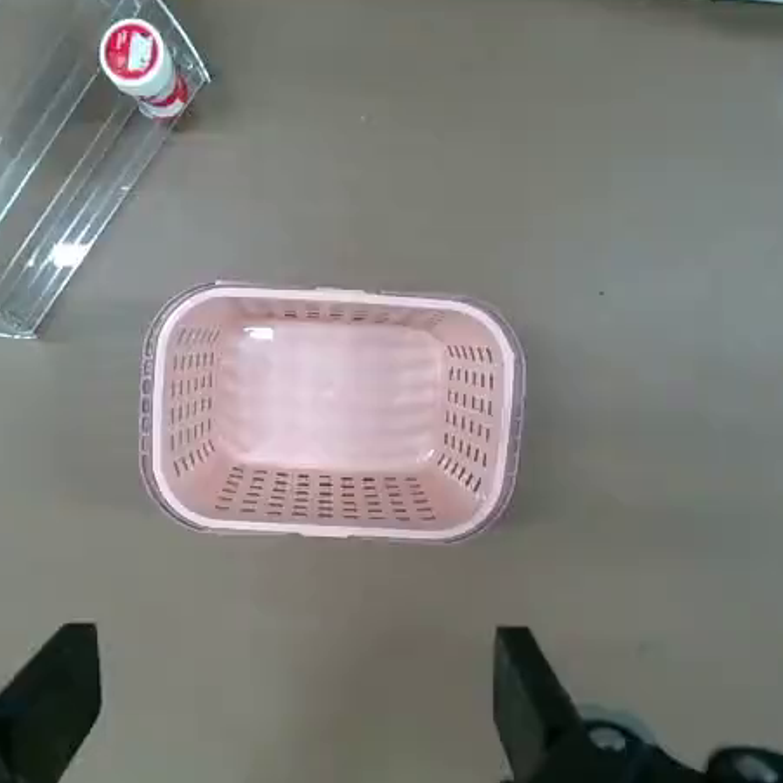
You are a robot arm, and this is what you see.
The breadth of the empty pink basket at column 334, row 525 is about 19.8 cm.
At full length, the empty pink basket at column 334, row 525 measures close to 30.0 cm.
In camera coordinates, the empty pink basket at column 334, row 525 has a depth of 55.4 cm.
